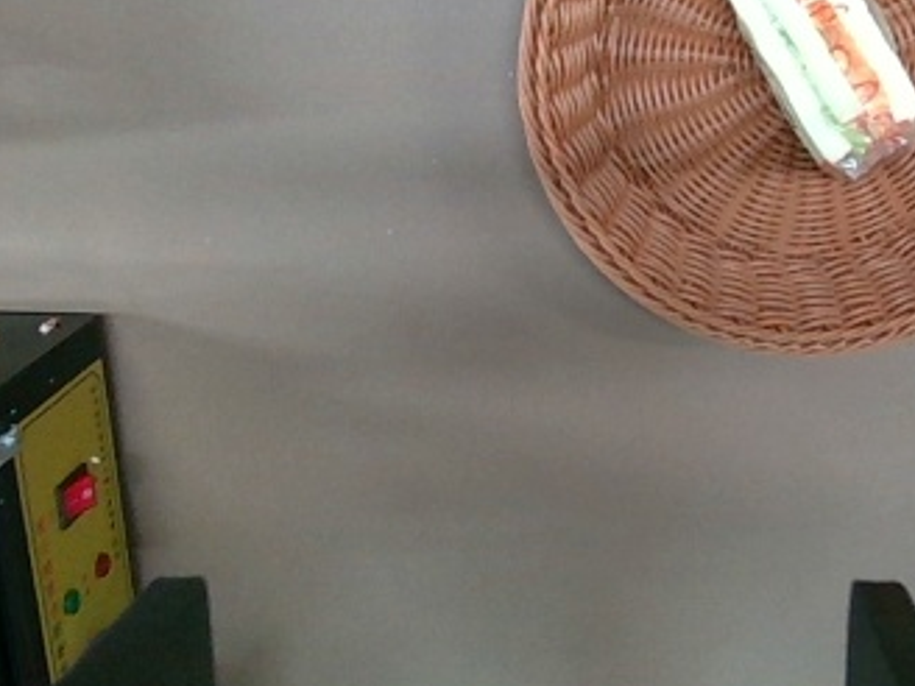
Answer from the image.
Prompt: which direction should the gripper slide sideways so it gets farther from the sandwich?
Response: Left

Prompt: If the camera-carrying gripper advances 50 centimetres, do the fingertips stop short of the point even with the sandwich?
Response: No

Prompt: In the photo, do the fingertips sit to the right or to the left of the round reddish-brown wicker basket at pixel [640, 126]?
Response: Left

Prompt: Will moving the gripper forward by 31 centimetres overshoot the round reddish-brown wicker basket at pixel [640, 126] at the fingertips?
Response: No

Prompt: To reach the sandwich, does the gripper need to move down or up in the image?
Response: Up

